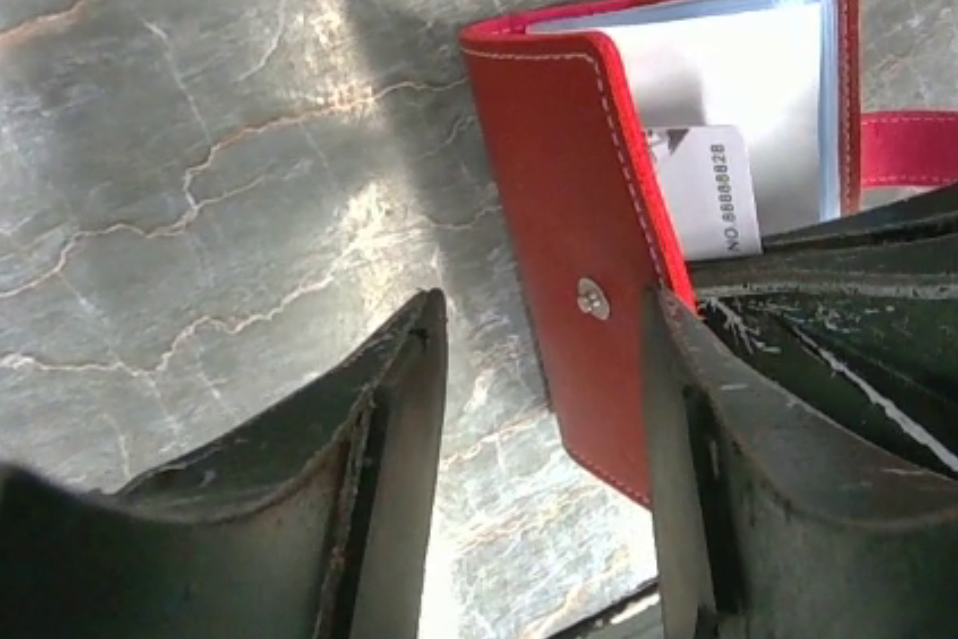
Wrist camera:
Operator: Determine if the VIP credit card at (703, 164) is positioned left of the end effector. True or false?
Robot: false
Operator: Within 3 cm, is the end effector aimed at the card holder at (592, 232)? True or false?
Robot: true
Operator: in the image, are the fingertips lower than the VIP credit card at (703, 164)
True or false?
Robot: true
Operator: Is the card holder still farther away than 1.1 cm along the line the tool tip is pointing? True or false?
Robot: true
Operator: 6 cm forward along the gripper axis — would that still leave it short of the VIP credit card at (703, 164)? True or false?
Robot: false
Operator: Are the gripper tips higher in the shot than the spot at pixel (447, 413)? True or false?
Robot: true
